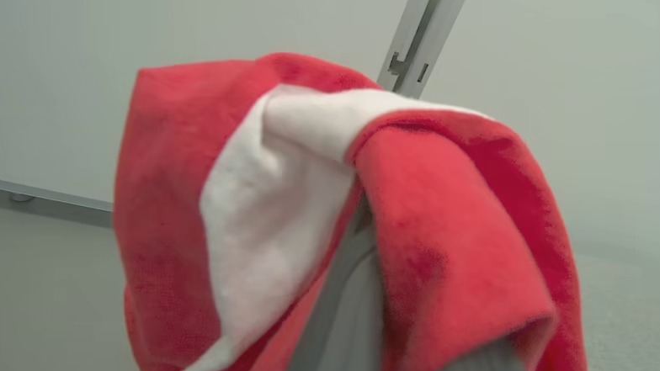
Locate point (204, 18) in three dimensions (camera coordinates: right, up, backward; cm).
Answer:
(-18.5, 24.9, -62.0)

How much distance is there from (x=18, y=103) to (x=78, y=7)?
0.20 meters

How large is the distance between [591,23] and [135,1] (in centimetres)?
71.7

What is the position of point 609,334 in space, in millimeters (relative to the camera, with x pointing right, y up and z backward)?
(329, -178, -463)

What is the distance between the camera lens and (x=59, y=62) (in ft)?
2.15

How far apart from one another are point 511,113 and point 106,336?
2.456 ft

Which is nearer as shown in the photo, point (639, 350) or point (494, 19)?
point (639, 350)

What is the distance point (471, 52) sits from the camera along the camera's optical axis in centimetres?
64.9

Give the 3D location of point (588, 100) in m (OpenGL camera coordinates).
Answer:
(0.479, 0.155, -0.696)

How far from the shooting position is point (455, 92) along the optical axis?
27.20 inches

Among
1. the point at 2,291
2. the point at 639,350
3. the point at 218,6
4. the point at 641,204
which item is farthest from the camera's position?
the point at 641,204

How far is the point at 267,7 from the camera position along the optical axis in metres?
0.61

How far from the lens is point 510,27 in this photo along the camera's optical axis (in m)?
0.62

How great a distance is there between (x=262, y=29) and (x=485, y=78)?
37.9cm

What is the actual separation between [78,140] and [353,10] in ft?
1.65

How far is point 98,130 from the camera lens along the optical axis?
0.72 m

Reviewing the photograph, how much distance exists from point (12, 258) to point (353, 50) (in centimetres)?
63.7

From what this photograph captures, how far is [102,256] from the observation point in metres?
0.79

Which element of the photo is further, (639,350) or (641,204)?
(641,204)

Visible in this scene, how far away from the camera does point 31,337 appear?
64.7 cm

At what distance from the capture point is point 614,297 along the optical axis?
1.754 feet

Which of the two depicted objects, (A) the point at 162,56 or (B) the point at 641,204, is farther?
(B) the point at 641,204

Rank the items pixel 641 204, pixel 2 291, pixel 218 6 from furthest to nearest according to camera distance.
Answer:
1. pixel 641 204
2. pixel 2 291
3. pixel 218 6
